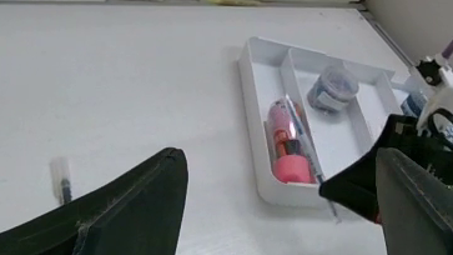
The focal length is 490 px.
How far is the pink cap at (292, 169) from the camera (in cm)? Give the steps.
Actual size ≈ 4.1 cm
Opposite edges: (273, 169), (308, 169)
Size in pixels = 308 - 273 = 35 px
Depth = focal length * actual size / size in pixels = 490 * 4.1 / 35 = 57.4 cm
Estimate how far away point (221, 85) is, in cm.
68.3
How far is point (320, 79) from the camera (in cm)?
71.4
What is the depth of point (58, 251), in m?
0.075
